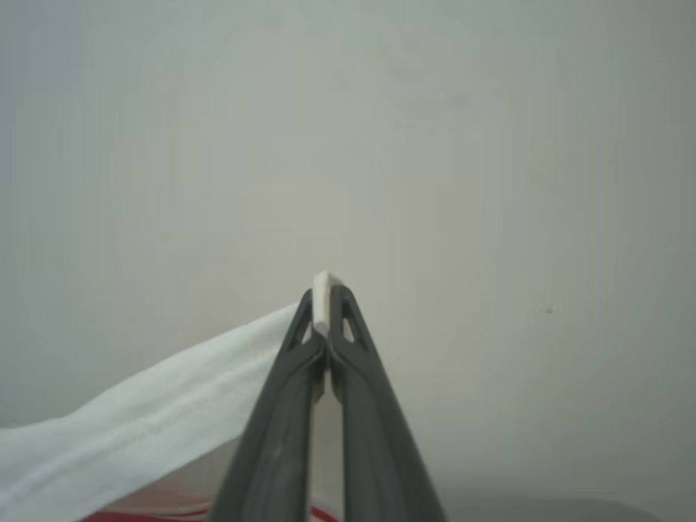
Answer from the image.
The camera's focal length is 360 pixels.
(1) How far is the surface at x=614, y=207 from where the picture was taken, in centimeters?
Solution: ~46.8 cm
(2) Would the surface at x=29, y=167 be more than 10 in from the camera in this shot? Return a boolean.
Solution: True
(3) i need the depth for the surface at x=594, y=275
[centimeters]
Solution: ~48.0 cm
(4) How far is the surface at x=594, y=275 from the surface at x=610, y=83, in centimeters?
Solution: ~24.0 cm
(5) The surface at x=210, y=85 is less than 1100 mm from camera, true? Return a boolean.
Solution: True
